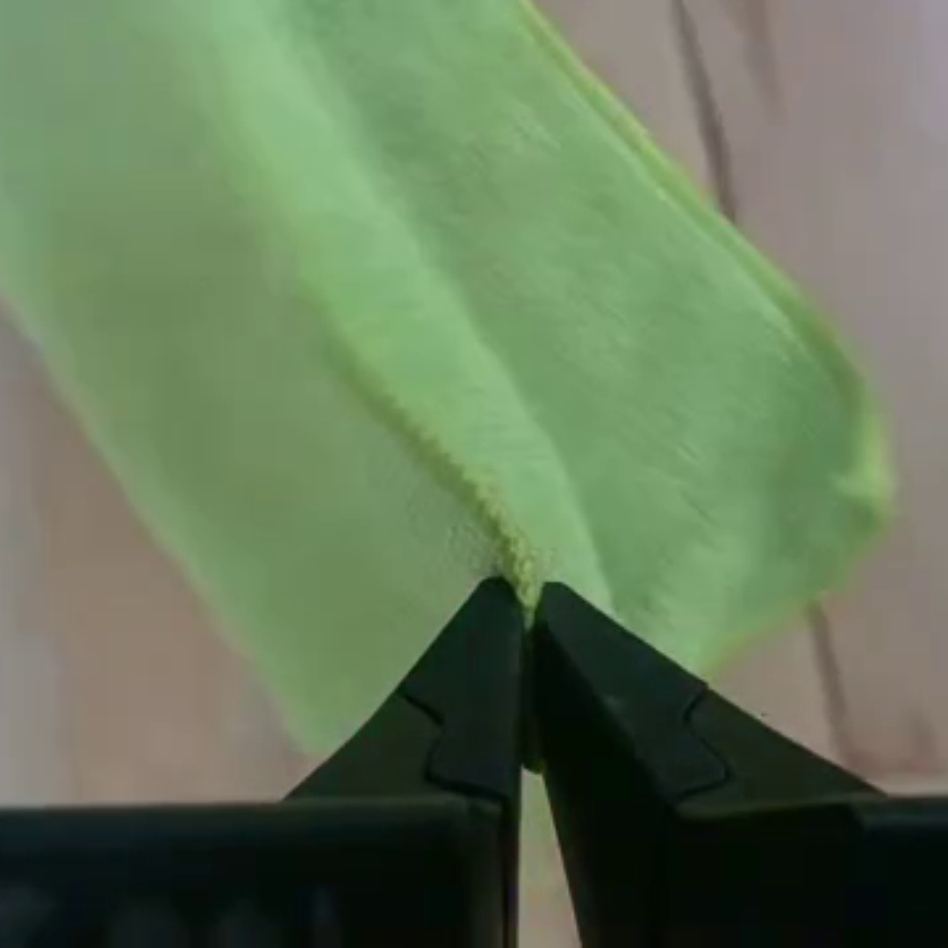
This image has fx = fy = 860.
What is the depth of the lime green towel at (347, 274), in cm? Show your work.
Actual size ≈ 14.7 cm
Edge pixels: (96, 442), (609, 100)
Apparent size = √((609 - 96)² + (442 - 100)²) = 617 px
Distance from the camera = focal length · actual size / apparent size = 860 · 14.7 / 617 = 20.5 cm
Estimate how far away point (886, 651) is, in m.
0.156
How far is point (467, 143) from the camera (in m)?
0.191
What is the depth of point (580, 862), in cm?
8.3
